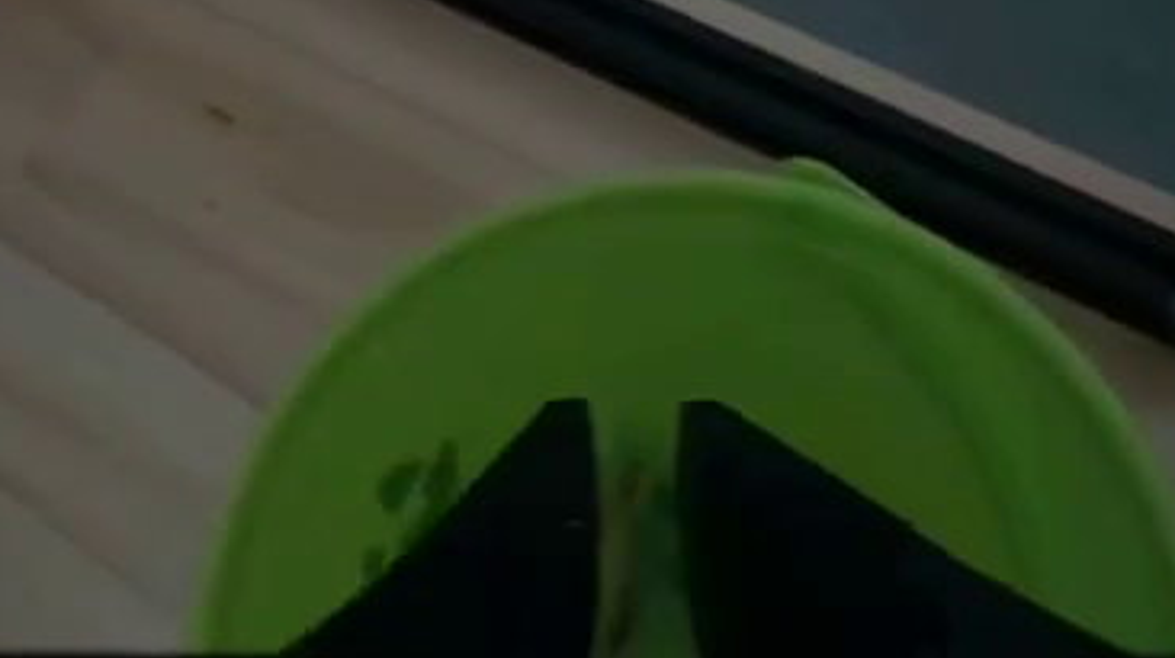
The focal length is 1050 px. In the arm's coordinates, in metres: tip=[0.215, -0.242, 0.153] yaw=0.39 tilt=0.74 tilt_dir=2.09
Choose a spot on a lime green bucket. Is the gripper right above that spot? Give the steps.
Lime green bucket: at (922, 370)
Going straight down, the gripper lands at: (665, 575)
Gap right in the image ≈ 0.044 m
Gap up in the image ≈ 0.024 m
Image right, in the arm's axes = (cos(yaw), sin(yaw)) = (cos(0.39), sin(0.39)) = (0.925, 0.380)
Image up, in the arm's axes = (-sin(yaw), cos(yaw)) = (-0.380, 0.925)
Move = gap right · image right + gap up · image up = 0.044 · (0.925, 0.380) + 0.024 · (-0.380, 0.925) = (0.032, 0.039) m
Goal = tip + move = (0.215, -0.242) + (0.032, 0.039) = (0.247, -0.203) m
Length of the move = √(0.032² + 0.039²) = 0.050 m
Lined up (within 0.02 m)? 0.050 ≥ 0.02, so no
